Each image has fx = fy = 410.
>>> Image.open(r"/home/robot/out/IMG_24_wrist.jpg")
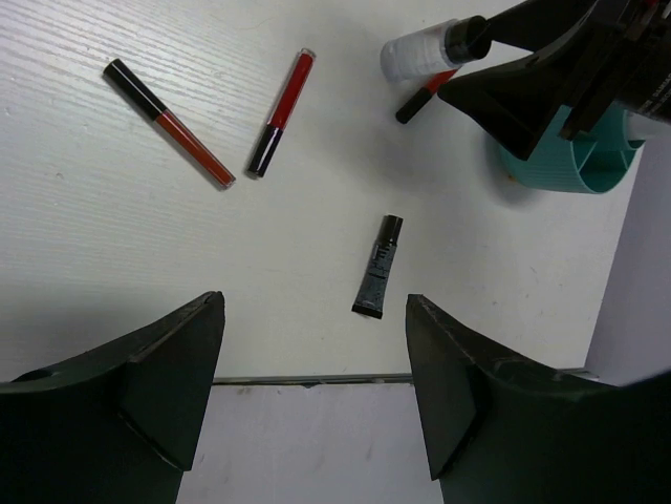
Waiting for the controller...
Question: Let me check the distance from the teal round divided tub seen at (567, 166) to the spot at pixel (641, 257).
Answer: approx. 42.5 centimeters

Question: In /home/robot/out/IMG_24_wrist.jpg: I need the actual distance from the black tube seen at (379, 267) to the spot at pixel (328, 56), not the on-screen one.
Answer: approx. 18.6 centimeters

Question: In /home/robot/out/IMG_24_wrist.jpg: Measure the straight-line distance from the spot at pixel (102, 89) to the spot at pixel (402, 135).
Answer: approx. 25.0 centimeters

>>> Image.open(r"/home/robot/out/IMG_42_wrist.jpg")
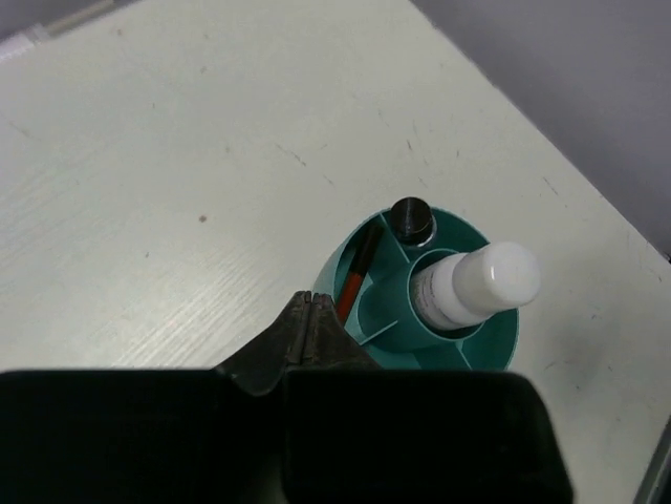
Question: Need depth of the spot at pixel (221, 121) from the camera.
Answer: approx. 39.5 centimeters

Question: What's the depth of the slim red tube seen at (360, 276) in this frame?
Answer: approx. 29.7 centimeters

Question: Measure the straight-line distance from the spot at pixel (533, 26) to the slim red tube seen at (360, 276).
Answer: approx. 40.9 centimeters

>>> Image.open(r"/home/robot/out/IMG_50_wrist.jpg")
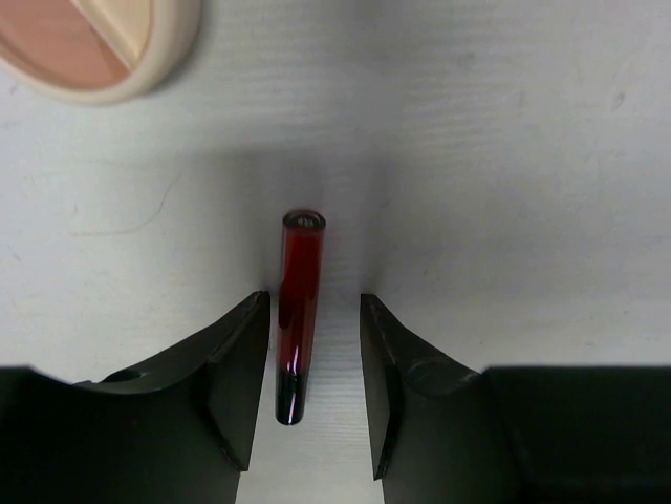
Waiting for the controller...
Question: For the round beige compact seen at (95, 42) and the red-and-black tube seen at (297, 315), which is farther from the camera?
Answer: the red-and-black tube

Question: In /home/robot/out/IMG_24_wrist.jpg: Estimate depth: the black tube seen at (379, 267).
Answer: approx. 38.4 centimeters

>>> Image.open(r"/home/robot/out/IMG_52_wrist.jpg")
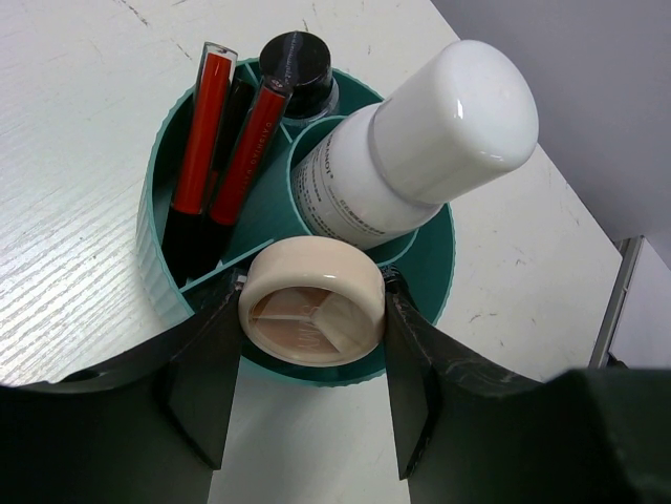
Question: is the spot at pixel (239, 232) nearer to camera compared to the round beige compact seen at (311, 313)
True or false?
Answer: false

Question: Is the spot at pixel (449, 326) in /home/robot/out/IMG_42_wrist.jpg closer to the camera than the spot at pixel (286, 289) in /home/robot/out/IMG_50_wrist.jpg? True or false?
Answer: false

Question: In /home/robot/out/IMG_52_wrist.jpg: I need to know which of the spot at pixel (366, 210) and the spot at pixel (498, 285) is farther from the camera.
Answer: the spot at pixel (498, 285)

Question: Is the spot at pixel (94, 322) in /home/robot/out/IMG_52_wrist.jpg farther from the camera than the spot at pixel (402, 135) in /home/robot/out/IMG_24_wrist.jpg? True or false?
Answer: false

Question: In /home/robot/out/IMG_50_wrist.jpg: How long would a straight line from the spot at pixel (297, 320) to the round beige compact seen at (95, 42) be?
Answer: approx. 9.8 centimeters

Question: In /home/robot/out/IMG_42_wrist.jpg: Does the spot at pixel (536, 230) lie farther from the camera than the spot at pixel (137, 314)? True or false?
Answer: true

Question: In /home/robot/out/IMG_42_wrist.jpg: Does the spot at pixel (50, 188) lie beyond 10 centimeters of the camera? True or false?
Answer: true

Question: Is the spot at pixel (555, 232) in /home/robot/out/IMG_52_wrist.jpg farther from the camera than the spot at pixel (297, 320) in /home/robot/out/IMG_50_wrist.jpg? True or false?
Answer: true

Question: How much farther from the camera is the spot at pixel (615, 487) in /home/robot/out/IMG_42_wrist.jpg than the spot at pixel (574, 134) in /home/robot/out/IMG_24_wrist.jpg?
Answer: 13.7 centimeters

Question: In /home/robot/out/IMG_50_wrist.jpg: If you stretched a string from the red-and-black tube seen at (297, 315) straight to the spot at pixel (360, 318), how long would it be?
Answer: approx. 2.3 centimeters

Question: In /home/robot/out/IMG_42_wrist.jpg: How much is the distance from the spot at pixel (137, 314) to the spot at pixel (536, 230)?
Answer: approx. 41.8 centimeters

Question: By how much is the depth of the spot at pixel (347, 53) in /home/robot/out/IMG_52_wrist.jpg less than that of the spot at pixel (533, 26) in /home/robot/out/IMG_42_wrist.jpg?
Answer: 14.5 centimeters

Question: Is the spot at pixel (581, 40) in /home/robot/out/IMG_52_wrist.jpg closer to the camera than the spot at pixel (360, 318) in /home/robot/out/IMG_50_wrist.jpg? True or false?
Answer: false

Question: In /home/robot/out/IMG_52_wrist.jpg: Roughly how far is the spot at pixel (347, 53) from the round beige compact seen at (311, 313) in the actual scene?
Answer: approx. 27.6 centimeters

